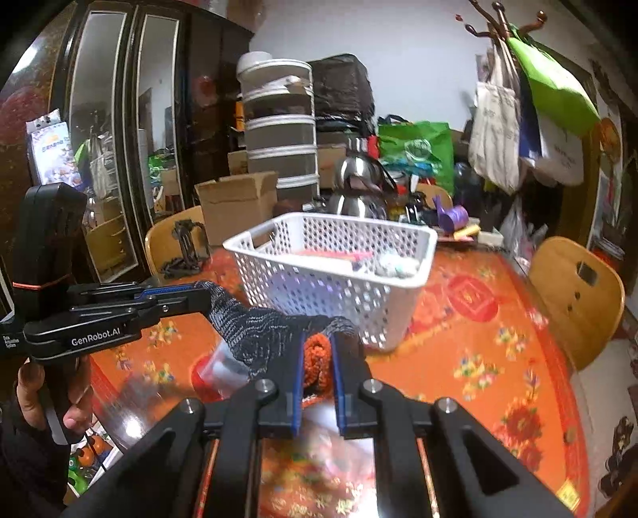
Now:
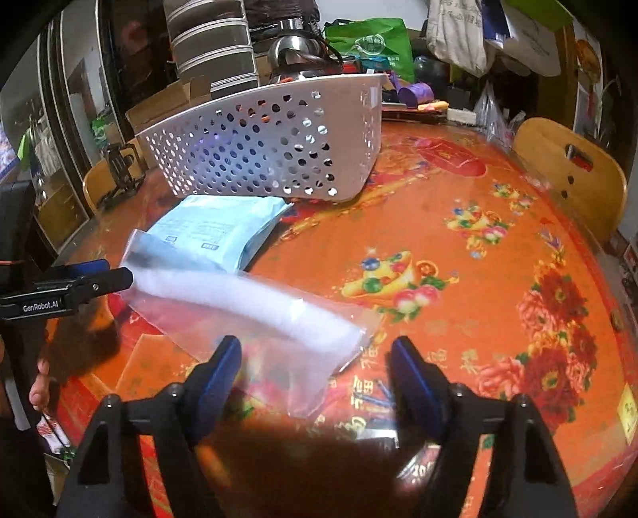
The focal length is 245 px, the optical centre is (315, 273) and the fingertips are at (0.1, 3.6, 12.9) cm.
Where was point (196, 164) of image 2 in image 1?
[278, 294]
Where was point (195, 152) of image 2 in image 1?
[279, 285]
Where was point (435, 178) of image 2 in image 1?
[455, 327]
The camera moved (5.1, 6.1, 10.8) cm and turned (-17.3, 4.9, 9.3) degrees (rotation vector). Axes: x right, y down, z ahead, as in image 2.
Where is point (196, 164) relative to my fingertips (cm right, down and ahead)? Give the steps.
Match in image 1: (278, 294)
Lens distortion: too large to triangulate
Depth ≈ 23.3 cm
Right of the camera ≈ -13.5 cm
Down from the camera ≈ -12.4 cm
Offset = (right, down, depth) − fingertips = (-13.5, -12.4, 23.3) − (0.1, 3.6, 12.9) = (-13.6, -16.0, 10.4) cm
Between the fingers? no
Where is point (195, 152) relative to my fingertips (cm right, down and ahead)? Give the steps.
Match in image 1: (279, 285)
Lens distortion: too large to triangulate
Depth ≈ 21.7 cm
Right of the camera ≈ -13.0 cm
Down from the camera ≈ -13.1 cm
Offset = (right, down, depth) − fingertips = (-13.0, -13.1, 21.7) − (0.1, 3.6, 12.9) = (-13.1, -16.7, 8.8) cm
Between the fingers? no
